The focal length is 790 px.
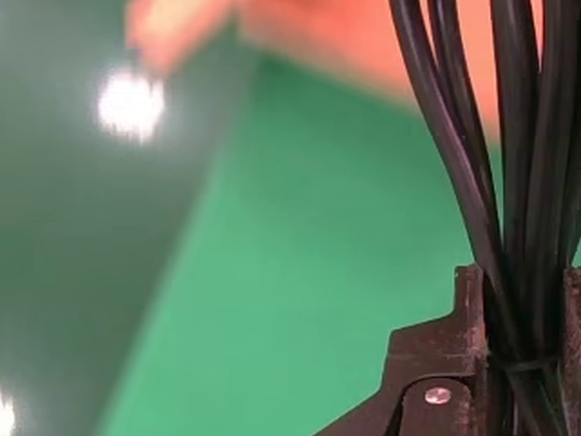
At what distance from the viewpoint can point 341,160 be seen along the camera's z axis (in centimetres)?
41.8

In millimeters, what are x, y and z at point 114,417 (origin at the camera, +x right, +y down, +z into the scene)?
(-99, 116, 481)

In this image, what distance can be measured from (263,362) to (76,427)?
0.160m

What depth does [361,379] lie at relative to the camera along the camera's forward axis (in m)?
0.395

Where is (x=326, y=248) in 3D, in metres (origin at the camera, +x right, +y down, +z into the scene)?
(0.020, 0.016, 0.417)

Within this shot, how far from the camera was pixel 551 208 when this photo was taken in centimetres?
13.9

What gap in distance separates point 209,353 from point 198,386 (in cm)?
1.9

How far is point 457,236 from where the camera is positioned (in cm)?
37.7

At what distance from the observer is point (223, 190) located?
0.458m

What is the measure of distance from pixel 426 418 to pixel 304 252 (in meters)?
0.313

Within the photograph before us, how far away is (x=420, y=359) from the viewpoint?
131 millimetres

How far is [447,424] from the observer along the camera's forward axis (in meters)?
0.109

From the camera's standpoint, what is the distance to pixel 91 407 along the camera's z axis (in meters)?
0.522

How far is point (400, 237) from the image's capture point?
0.393 metres

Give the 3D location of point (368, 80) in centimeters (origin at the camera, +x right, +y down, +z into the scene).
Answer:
(4.1, -7.1, 41.6)
